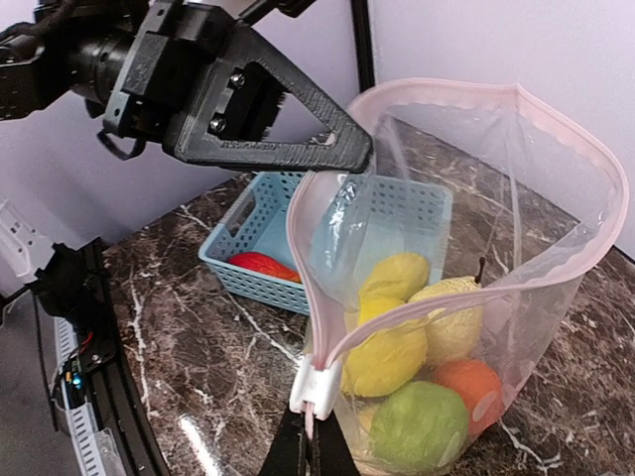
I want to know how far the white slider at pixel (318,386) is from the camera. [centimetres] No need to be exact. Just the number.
8
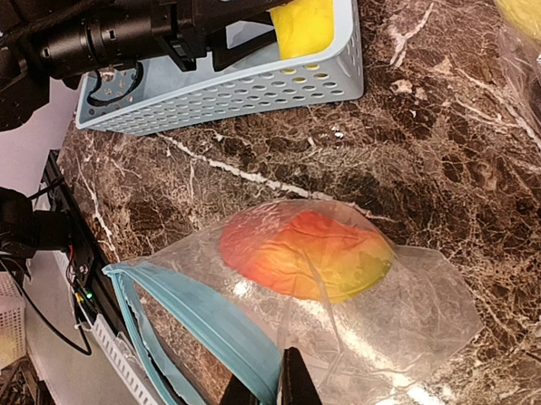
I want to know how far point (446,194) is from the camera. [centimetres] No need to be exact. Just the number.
18
